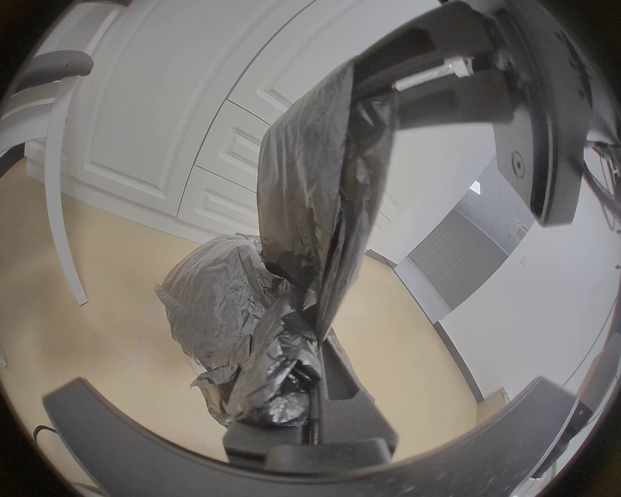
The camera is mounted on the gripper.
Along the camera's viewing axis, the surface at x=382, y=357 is 69.3 cm out.
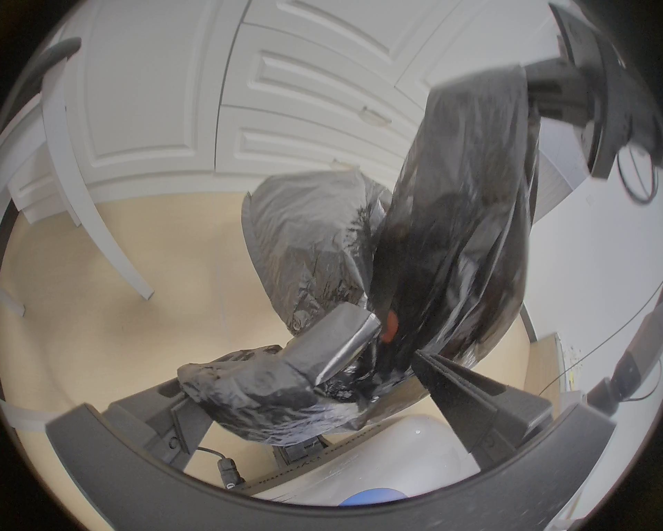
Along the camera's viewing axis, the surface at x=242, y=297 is 37.0 cm out.
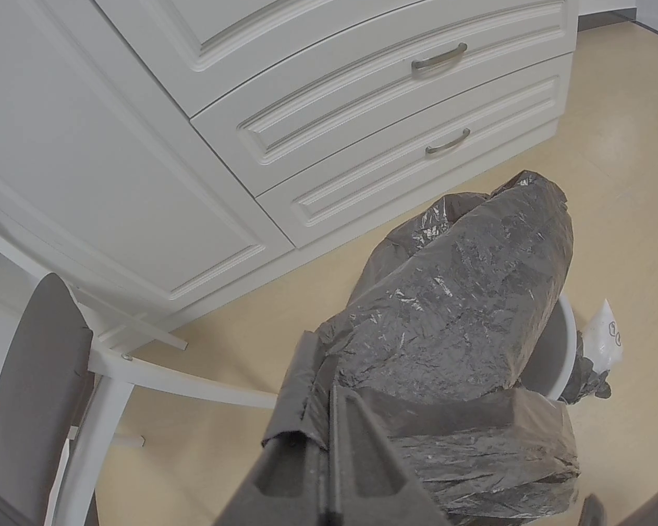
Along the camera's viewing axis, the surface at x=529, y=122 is 51.8 cm out.
